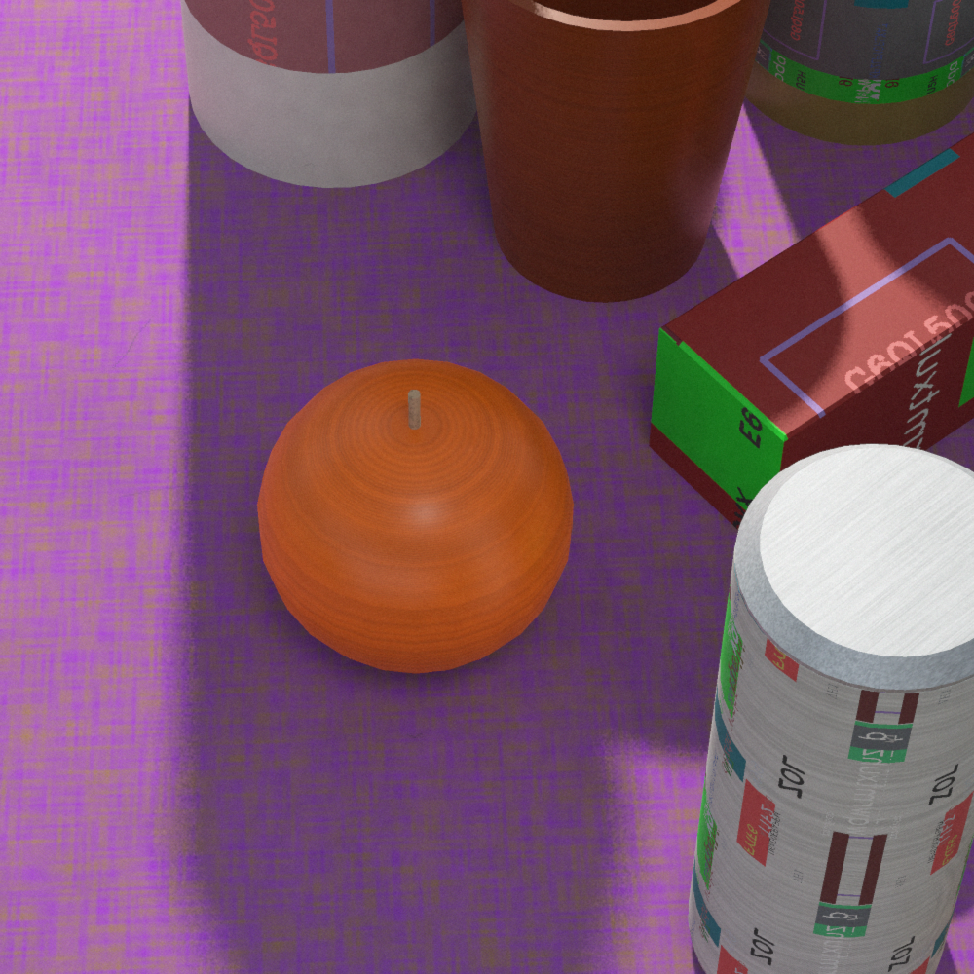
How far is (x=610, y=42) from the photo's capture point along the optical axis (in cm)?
64.7

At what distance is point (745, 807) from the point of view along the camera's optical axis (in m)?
0.56

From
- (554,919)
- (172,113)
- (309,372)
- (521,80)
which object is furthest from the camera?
(172,113)

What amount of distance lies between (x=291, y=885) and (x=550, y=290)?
0.576ft

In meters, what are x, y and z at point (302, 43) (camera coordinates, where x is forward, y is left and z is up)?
(0.714, 0.044, 0.106)

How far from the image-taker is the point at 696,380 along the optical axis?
66.7 cm

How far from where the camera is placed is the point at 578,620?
0.67 metres

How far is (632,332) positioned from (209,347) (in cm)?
10.2

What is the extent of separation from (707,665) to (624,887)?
6.0cm

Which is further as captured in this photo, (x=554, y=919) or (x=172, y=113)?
(x=172, y=113)

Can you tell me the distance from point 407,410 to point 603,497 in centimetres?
8.1

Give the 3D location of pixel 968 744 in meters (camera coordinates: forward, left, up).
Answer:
(0.529, -0.085, -0.045)

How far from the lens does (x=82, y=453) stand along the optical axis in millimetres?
700

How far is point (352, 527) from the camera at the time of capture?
0.62 metres

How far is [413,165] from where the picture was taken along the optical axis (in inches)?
29.73

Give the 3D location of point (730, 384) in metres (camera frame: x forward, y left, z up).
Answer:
(0.658, -0.053, 0.023)

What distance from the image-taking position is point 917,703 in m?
0.51

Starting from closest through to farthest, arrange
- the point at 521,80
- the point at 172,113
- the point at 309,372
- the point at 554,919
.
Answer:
the point at 554,919
the point at 521,80
the point at 309,372
the point at 172,113

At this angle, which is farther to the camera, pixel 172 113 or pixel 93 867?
pixel 172 113

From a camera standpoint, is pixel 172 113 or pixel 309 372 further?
pixel 172 113

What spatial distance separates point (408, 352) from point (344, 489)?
0.344ft

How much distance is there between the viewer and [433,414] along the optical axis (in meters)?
0.63

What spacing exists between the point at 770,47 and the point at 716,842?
0.824 ft
